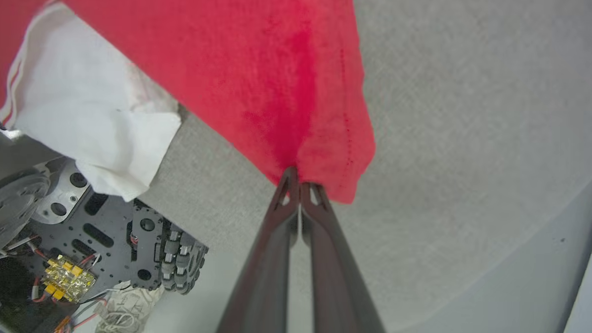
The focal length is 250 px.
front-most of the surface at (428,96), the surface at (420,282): surface at (428,96)
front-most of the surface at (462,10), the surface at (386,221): surface at (462,10)
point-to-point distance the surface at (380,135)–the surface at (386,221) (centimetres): 7.0
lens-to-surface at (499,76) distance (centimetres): 16.2
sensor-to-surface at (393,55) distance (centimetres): 15.2
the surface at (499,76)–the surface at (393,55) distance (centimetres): 8.1
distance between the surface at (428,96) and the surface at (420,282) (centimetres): 16.4
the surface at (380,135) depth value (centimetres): 16.9
